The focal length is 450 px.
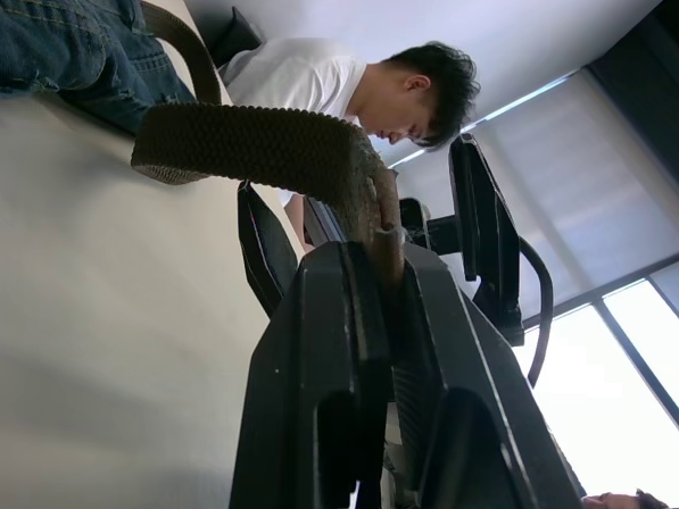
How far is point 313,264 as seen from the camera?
0.074 m

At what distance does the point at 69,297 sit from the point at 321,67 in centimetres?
88.3

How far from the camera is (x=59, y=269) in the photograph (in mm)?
178

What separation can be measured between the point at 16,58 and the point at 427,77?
3.178 feet

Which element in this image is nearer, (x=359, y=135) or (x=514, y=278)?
(x=359, y=135)

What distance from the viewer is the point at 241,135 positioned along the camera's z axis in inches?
4.11

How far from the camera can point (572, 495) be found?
2.19 inches

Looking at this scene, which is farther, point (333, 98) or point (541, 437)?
point (333, 98)

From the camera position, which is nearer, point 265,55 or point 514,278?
point 514,278

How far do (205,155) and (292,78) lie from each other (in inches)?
34.79

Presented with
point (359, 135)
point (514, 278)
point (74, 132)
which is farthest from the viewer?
point (74, 132)

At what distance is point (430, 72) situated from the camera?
1040 millimetres

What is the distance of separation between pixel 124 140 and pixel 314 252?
261 millimetres

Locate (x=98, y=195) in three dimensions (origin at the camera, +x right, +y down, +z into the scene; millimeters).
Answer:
(-127, -31, 229)

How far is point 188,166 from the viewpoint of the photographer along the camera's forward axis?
0.369 ft

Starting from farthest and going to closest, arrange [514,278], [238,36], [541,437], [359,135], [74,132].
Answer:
[238,36], [74,132], [514,278], [359,135], [541,437]

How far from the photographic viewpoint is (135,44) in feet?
1.261

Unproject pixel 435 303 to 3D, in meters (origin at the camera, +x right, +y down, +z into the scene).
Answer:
(0.014, 0.007, 0.067)

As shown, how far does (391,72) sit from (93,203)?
0.961 meters

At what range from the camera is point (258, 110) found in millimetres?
103

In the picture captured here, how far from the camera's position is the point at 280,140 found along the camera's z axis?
10.1 cm

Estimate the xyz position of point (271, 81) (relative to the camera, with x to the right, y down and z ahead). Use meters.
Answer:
(-0.142, -0.355, 0.908)

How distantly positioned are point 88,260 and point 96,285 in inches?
0.51
